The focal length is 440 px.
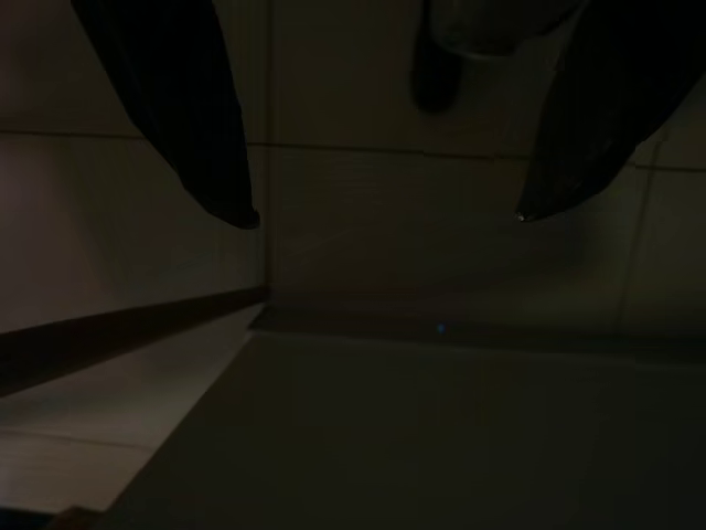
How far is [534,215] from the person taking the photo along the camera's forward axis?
0.351ft

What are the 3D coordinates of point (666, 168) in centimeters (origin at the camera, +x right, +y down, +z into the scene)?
(42.6, -14.2, 58.9)

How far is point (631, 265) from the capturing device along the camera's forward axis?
0.636 metres

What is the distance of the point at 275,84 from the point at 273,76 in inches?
0.41

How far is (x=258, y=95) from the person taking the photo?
611 mm

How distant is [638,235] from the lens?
620 millimetres

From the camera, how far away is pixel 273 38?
1.929 ft

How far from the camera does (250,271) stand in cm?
67.8

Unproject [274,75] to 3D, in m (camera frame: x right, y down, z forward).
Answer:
(-0.110, -0.272, 0.602)

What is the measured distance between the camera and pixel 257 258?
672mm

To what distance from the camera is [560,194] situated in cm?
9.1

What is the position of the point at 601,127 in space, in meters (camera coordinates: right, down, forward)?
(0.044, -0.026, 0.077)

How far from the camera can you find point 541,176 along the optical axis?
9.7 centimetres
